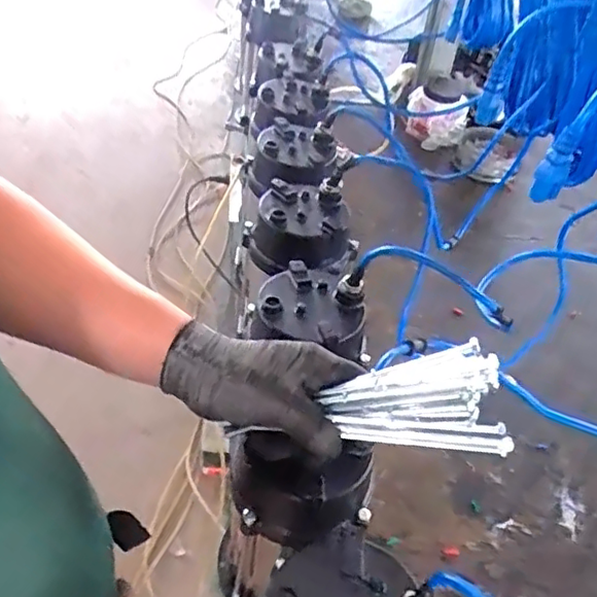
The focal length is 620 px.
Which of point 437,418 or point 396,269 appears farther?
point 396,269

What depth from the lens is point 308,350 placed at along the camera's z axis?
1.559 ft

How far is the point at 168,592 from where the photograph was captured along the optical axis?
136.8 centimetres

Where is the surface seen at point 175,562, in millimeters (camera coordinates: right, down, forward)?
(-276, 593, 1400)

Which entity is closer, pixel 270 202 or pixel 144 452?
pixel 270 202

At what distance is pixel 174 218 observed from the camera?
247.6cm

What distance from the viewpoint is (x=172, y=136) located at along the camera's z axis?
8.618 ft

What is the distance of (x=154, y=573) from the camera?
1.39 metres

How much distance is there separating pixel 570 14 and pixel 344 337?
1.355ft

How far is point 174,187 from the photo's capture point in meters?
2.45

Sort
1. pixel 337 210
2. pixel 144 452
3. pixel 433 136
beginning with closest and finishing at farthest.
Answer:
pixel 337 210 → pixel 433 136 → pixel 144 452

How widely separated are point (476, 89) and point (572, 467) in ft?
3.19

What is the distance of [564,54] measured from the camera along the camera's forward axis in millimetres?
726

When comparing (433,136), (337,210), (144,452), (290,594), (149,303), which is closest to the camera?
(290,594)

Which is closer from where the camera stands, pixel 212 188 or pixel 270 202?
pixel 270 202

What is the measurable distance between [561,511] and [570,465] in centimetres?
8.0

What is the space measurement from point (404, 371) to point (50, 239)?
28.1 centimetres

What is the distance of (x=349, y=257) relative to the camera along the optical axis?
756 millimetres

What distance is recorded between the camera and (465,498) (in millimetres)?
767

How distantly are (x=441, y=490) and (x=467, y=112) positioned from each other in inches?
33.12

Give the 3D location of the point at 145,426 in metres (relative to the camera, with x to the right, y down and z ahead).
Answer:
(-0.394, 0.330, 1.608)

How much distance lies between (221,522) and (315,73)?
1018 mm

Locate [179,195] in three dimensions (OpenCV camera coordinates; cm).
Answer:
(-46.9, -40.8, 246.3)
